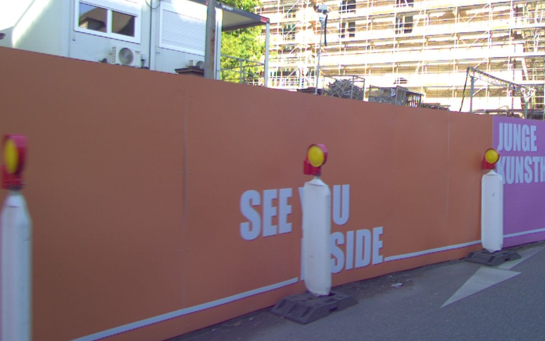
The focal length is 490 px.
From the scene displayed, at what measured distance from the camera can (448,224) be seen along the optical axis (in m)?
6.44

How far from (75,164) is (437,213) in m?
4.63

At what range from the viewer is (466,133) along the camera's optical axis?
21.8ft

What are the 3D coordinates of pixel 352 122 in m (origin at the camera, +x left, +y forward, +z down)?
(-0.89, 5.33, -0.51)

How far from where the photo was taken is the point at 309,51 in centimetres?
4555

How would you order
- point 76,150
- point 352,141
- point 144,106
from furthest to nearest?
point 352,141, point 144,106, point 76,150

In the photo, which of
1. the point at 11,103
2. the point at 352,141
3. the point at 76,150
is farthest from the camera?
the point at 352,141

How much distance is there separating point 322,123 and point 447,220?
99.8 inches

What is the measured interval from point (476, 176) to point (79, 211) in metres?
5.46

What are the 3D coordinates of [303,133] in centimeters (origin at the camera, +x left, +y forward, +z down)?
(-31, 482, -36)

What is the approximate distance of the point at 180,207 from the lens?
3.85 metres

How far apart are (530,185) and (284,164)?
506 centimetres

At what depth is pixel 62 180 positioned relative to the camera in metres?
3.21

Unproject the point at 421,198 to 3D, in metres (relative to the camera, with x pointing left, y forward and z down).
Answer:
(-1.87, 6.06, 0.34)

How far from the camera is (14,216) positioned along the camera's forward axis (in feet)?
9.39

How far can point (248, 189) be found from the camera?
432 cm

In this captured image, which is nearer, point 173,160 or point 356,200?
point 173,160

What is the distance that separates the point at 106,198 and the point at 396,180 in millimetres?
3559

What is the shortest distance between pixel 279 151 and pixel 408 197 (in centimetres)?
216

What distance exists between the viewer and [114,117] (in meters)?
3.45

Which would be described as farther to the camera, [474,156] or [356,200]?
[474,156]

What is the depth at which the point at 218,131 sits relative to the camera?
161 inches

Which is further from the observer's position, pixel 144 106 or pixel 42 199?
pixel 144 106
